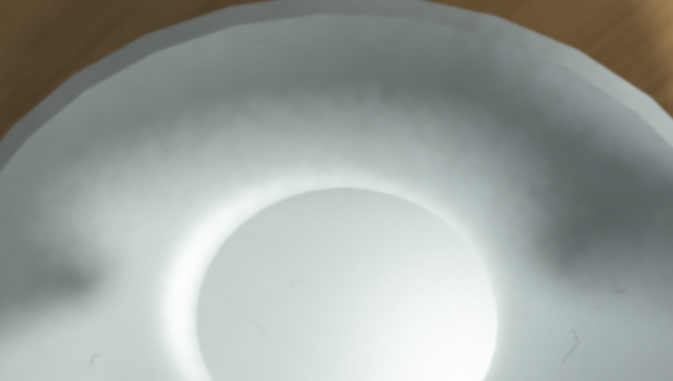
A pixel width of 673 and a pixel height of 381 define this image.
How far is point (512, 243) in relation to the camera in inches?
7.67

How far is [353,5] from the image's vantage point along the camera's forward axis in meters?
0.140

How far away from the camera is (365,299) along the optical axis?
0.659 feet

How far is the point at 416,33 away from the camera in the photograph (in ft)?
0.486

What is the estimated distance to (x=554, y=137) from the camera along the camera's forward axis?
16.9 centimetres

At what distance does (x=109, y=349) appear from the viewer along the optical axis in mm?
199

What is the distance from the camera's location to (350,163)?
0.623 feet

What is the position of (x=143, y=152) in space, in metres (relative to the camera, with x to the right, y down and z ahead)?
(-0.037, -0.007, 0.175)

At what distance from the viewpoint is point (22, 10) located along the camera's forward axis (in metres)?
0.185

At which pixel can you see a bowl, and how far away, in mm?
(353, 304), 201 mm

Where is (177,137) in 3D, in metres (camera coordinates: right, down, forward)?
(-0.030, -0.010, 0.176)
